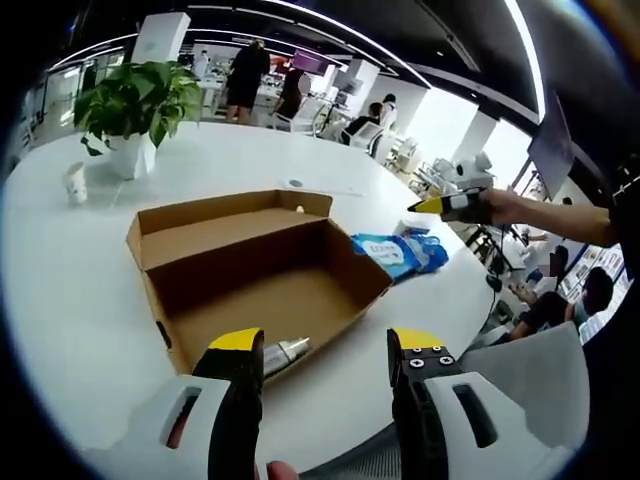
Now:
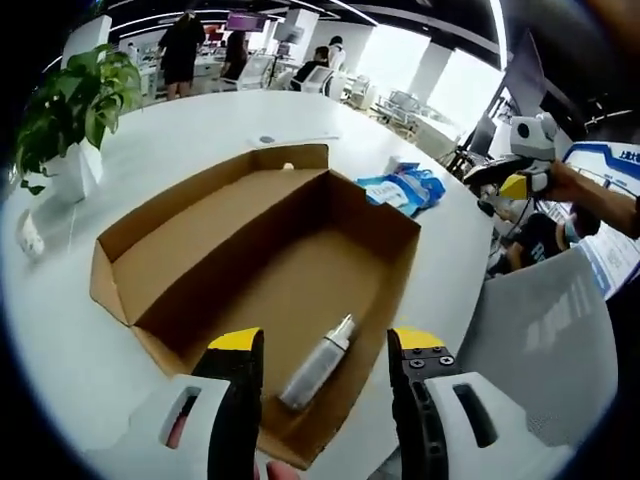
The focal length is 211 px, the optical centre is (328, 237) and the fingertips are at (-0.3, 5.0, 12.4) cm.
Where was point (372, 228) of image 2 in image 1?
[353, 275]
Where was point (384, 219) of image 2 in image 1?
[363, 269]
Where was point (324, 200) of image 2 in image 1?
[319, 244]
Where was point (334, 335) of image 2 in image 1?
[288, 348]
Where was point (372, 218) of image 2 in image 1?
[355, 266]
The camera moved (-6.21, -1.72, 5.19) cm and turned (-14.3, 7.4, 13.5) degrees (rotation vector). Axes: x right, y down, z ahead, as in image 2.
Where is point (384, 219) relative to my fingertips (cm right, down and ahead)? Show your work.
Same point in image 1: (363, 269)
Lens distortion: small
Corrected for the turn = (363, 269) rotated by (14.3, -7.4, -13.5) degrees = (336, 211)
Shift in x = 336 − 384 = -48 px
Pixels from centre = 336 − 328 = 8 px
Depth = (focal length × move right − pixels from centre × move ahead) ÷ shift = (211 × (-6.21) − 8 × 5.19) ÷ (-48) = (-1310.31 − 41.52) ÷ (-48) = -1351.83 ÷ (-48) = 28.2 cm
Right of the camera ≈ 7.7 cm
Down from the camera ≈ -2.5 cm
Offset = (right, down, depth) − fingertips = (7.7, -2.5, 28.2) − (-0.3, 5.0, 12.4) = (8.0, -7.5, 15.8) cm
Between the fingers? no
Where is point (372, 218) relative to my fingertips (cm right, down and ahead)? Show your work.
Same point in image 1: (355, 266)
Lens distortion: small
Corrected for the turn = (355, 266) rotated by (14.3, -7.4, -13.5) degrees = (327, 210)
Shift in x = 327 − 372 = -45 px
Pixels from centre = 327 − 328 = -1 px
Depth = (focal length × move right − pixels from centre × move ahead) ÷ shift = (211 × (-6.21) − (-1) × 5.19) ÷ (-45) = (-1310.31 − (-5.19)) ÷ (-45) = -1305.12 ÷ (-45) = 29.0 cm
Right of the camera ≈ 6.2 cm
Down from the camera ≈ -2.7 cm
Offset = (right, down, depth) − fingertips = (6.2, -2.7, 29.0) − (-0.3, 5.0, 12.4) = (6.5, -7.7, 16.6) cm
Between the fingers? no
